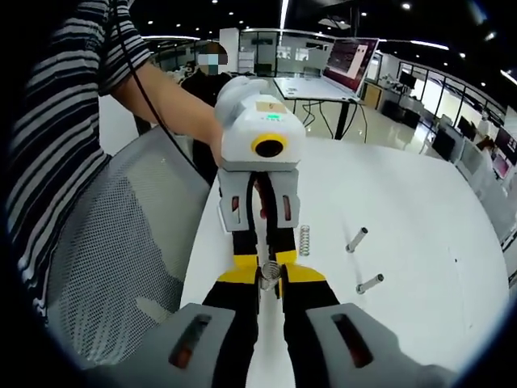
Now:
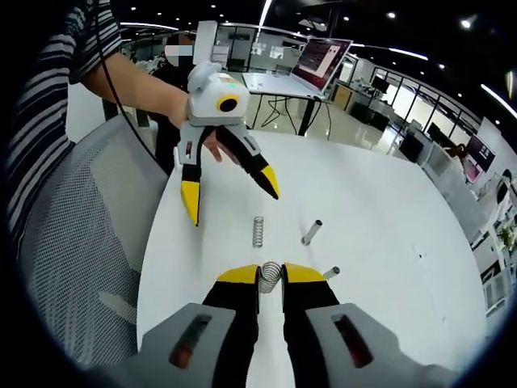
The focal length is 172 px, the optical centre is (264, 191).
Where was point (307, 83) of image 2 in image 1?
[340, 85]
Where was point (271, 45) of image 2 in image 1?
[295, 48]
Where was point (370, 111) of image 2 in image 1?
[401, 109]
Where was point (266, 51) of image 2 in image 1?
[292, 54]
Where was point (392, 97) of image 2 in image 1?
[420, 92]
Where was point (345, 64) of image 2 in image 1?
[371, 61]
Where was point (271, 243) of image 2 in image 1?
[317, 252]
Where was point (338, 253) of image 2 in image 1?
[379, 259]
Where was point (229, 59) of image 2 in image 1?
[255, 64]
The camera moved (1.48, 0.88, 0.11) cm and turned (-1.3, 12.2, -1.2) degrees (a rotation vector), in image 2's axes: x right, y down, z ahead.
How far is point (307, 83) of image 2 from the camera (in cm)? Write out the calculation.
Match in image 1: (340, 85)
Lens distortion: too large to triangulate
Depth ≈ 55.6 cm
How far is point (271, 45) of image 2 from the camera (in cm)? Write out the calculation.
Match in image 1: (295, 48)
Lens distortion: too large to triangulate
Depth ≈ 375.1 cm
